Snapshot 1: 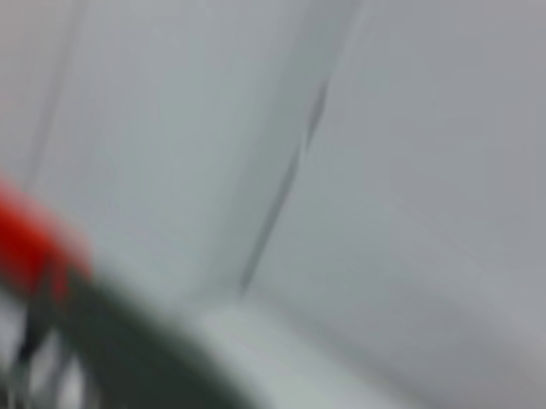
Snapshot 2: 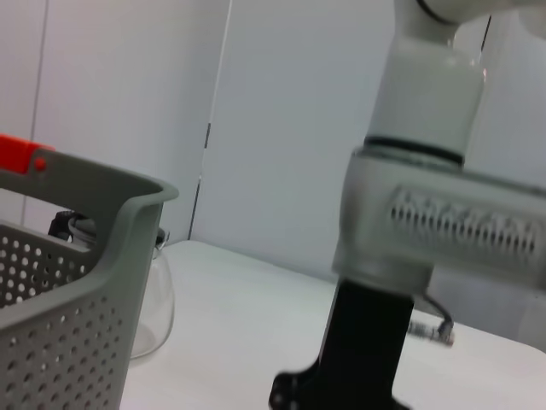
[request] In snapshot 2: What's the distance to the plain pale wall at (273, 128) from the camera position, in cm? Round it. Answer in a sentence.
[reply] From the lens, the plain pale wall at (273, 128) is about 88 centimetres away.
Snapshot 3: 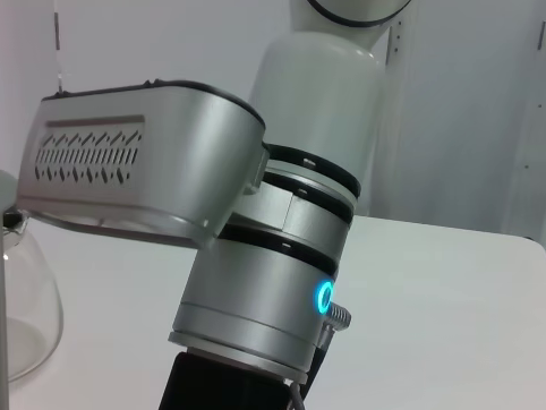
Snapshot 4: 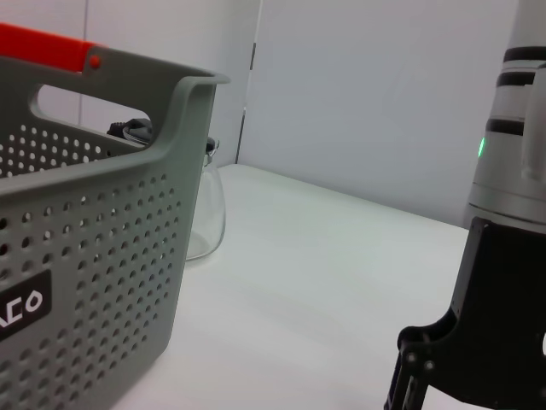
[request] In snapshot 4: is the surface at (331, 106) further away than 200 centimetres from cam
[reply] No.
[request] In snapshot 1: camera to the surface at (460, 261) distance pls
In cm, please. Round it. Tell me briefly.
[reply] The camera depth at the surface at (460, 261) is 81 centimetres.
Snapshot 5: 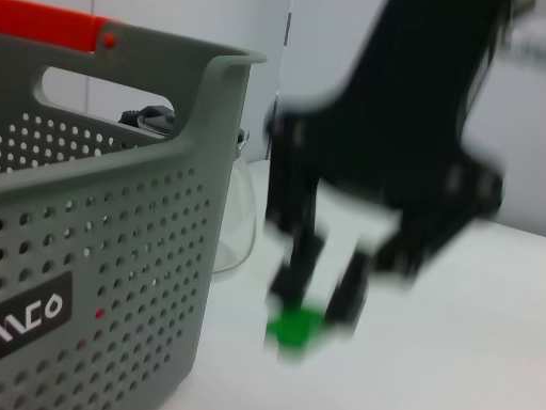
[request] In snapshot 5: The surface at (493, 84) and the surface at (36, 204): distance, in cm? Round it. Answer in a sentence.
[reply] The direct distance between the surface at (493, 84) and the surface at (36, 204) works out to 70 centimetres.
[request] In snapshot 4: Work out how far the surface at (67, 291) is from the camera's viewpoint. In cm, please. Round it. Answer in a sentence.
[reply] The estimated depth of the surface at (67, 291) from the camera is 23 centimetres.
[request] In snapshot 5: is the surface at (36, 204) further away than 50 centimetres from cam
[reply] No.
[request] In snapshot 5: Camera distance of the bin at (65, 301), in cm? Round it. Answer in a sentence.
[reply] The bin at (65, 301) has a depth from the camera of 24 centimetres.
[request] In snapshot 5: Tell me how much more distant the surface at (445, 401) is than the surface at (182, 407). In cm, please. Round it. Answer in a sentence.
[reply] Taking the surface at (182, 407) as the reference, the surface at (445, 401) is farther away by 5 centimetres.
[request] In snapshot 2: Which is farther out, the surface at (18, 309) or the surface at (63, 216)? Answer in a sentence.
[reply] Of the surface at (18, 309) and the surface at (63, 216), the camera is farther from the surface at (63, 216).
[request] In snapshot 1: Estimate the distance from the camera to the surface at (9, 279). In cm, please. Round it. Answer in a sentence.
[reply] The estimated depth of the surface at (9, 279) from the camera is 36 centimetres.
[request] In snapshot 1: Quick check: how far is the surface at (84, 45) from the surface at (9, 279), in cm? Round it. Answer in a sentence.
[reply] The straight-line distance between the surface at (84, 45) and the surface at (9, 279) is 19 centimetres.
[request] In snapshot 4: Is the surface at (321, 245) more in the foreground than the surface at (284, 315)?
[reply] No.
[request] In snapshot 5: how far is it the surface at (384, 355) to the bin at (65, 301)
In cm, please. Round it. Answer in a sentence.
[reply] distance from the surface at (384, 355) to the bin at (65, 301) is roughly 27 centimetres
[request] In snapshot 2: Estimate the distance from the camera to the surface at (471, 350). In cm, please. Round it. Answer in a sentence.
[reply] The surface at (471, 350) lies at roughly 69 centimetres from the camera.
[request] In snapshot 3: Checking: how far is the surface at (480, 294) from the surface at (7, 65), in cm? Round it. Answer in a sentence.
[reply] The surface at (480, 294) and the surface at (7, 65) sit about 53 centimetres from each other.
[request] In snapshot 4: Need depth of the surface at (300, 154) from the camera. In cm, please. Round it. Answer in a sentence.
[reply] The range from the camera to the surface at (300, 154) is 91 centimetres.
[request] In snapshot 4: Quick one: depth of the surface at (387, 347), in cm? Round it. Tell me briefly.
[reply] The surface at (387, 347) is at a depth of 43 centimetres.
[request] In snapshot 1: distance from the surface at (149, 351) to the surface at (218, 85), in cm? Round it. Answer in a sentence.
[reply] The distance separating the surface at (149, 351) and the surface at (218, 85) is roughly 35 centimetres.
